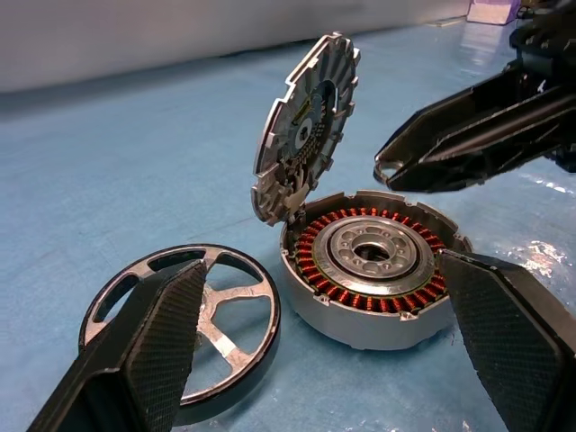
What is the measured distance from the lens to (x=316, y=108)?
0.463 feet

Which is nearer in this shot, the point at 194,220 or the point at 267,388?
the point at 267,388

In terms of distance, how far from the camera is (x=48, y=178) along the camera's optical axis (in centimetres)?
25.1

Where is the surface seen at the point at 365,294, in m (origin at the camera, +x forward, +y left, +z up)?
(0.150, -0.033, -0.032)

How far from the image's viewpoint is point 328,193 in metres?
0.25

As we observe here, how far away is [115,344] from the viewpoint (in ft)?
0.21

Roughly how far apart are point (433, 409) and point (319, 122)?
0.13m

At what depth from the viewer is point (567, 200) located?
0.26 m

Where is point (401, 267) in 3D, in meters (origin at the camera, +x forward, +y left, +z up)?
(0.161, -0.052, -0.022)

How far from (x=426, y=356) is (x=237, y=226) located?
0.412 feet

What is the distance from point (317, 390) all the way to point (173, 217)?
135 millimetres

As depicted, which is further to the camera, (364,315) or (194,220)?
(194,220)

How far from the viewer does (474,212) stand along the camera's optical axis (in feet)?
0.79

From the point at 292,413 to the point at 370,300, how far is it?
55mm

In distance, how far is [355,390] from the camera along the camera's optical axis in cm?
14.6

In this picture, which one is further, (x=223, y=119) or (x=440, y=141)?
(x=223, y=119)

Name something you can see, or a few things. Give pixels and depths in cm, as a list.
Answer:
- motor housing (369, 269): 16.1 cm
- spoked rotor (209, 311): 14.0 cm

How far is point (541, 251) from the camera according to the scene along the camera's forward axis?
215 mm
